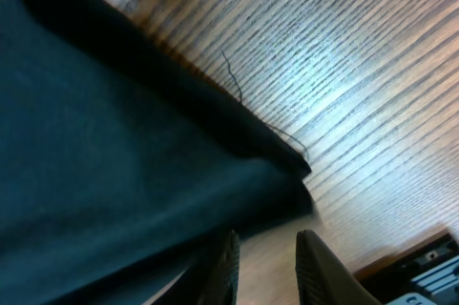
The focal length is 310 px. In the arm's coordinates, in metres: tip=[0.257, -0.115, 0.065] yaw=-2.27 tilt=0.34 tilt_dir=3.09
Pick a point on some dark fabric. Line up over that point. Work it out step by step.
Dark fabric: pixel (123, 162)
Going straight down, the gripper lands at: (235, 111)
Gap right in the image ~ -0.057 m
Gap up in the image ~ -0.021 m
Image right, in the arm's axes = (cos(yaw), sin(yaw)) = (cos(-2.27), sin(-2.27)) = (-0.644, -0.765)
Image up, in the arm's axes = (-sin(yaw), cos(yaw)) = (0.765, -0.644)
Move = gap right * image right + gap up * image up = -0.057 * (-0.644, -0.765) + (-0.021) * (0.765, -0.644) = (0.021, 0.057) m
New position = tip + move = (0.257, -0.115) + (0.021, 0.057) = (0.278, -0.058) m
Length of the move = sqrt(0.021**2 + 0.057**2) = 0.061 m
Lined up to begin with (within 0.02 m)? 0.061 >= 0.02, so no
